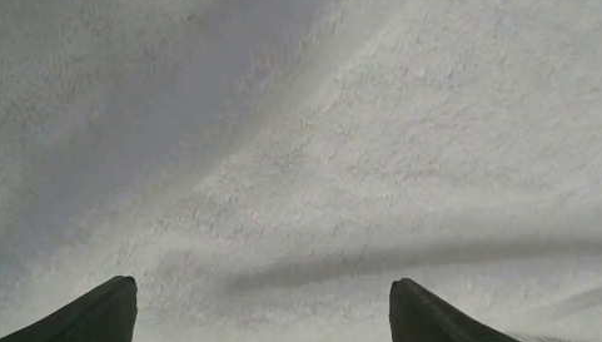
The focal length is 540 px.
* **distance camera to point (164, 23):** 17.5cm
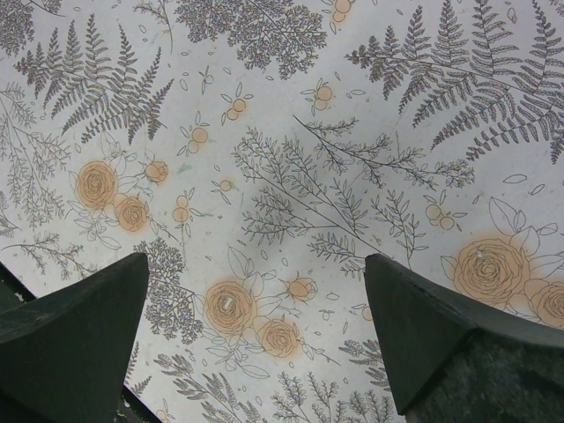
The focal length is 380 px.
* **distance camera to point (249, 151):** 27.4cm
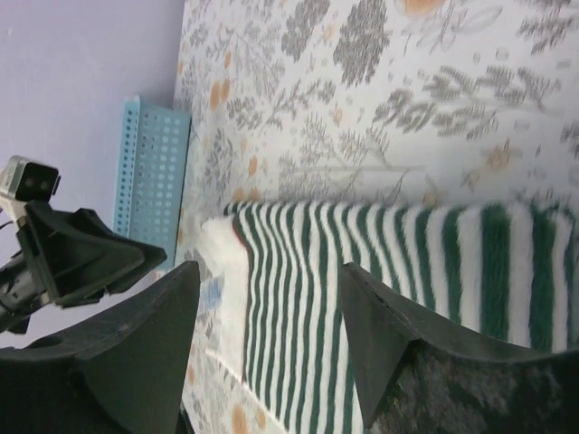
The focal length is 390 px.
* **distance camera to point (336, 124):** 29.7cm
